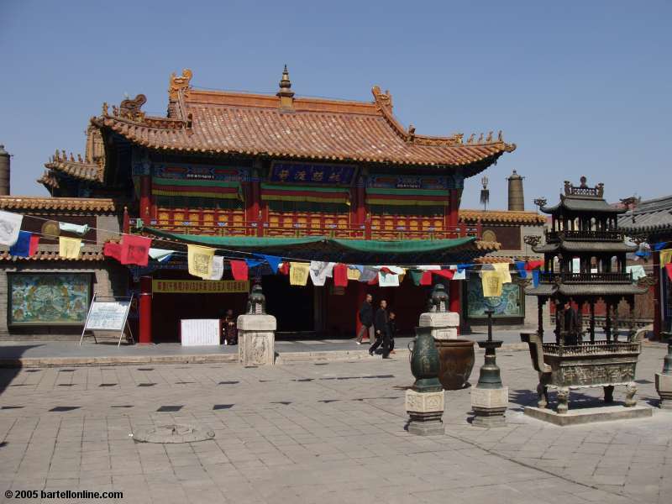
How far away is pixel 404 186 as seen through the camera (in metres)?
26.9

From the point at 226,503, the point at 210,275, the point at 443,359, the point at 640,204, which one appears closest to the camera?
the point at 226,503

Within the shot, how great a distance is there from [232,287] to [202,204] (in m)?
3.00

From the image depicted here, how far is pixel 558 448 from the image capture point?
30.5 ft

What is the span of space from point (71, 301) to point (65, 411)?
13.3 metres

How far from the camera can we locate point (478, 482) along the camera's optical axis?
7.74 metres

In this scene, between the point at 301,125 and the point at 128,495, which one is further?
the point at 301,125

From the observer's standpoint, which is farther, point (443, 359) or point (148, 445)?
point (443, 359)

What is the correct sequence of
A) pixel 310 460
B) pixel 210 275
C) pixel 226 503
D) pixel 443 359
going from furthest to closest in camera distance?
1. pixel 210 275
2. pixel 443 359
3. pixel 310 460
4. pixel 226 503

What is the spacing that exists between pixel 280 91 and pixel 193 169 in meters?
5.81

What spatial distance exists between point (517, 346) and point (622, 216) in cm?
722

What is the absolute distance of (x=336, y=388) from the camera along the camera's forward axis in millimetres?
14836

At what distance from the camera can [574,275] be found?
1204 centimetres

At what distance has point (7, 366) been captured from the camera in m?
17.7

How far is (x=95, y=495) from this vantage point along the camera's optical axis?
7.14 metres

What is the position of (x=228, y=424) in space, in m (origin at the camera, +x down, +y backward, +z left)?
(2.56, -10.84, 1.59)

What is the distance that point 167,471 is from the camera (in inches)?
318

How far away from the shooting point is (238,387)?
15.0 m

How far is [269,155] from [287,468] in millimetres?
16968

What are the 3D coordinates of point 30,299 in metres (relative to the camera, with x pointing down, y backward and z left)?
(1.57, -24.19, 10.10)

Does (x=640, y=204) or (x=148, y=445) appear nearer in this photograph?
(x=148, y=445)

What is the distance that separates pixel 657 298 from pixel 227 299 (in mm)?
14501

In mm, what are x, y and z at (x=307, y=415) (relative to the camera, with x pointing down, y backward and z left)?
(2612, -11695, 450)
